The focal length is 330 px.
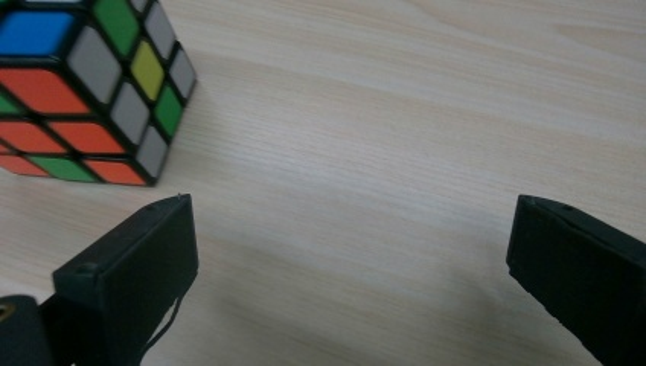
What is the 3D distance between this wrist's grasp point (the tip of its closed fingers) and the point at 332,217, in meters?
0.008

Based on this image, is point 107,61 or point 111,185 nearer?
point 107,61

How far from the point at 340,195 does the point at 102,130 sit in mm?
76

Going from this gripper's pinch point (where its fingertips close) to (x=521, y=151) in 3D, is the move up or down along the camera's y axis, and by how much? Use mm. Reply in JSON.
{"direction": "up", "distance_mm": 19}

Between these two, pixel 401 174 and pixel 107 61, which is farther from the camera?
pixel 401 174

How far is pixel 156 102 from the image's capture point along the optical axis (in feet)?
0.37

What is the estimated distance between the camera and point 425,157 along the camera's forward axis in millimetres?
127

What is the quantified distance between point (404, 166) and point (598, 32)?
12.8cm

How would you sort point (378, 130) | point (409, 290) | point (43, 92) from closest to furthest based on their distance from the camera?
1. point (43, 92)
2. point (409, 290)
3. point (378, 130)

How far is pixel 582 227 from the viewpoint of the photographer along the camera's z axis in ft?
0.22

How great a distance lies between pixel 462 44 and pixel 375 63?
1.72 inches

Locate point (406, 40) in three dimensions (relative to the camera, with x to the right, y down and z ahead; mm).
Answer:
(40, -68, 158)

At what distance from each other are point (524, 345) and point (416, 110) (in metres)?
0.09

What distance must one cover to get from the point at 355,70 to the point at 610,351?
0.12 m

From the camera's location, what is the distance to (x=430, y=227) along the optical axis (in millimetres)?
114

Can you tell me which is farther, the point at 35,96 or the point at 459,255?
the point at 459,255

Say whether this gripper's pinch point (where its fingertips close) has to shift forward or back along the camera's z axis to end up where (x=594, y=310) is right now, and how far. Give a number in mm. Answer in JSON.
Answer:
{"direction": "back", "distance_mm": 49}

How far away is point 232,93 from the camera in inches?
5.60

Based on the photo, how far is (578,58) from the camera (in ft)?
0.50

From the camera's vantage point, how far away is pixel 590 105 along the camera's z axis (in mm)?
138

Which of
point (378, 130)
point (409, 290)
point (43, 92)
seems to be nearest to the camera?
point (43, 92)

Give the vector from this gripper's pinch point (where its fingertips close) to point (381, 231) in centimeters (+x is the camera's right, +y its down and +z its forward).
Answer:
(1.1, 1.0, 0.1)

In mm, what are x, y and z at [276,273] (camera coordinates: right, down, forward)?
(-15, 29, 106)

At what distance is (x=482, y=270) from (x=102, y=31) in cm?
13.1

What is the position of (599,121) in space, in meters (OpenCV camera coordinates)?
(0.114, -0.025, 0.135)

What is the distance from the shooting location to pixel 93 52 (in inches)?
3.30

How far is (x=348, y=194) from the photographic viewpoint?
0.12 m
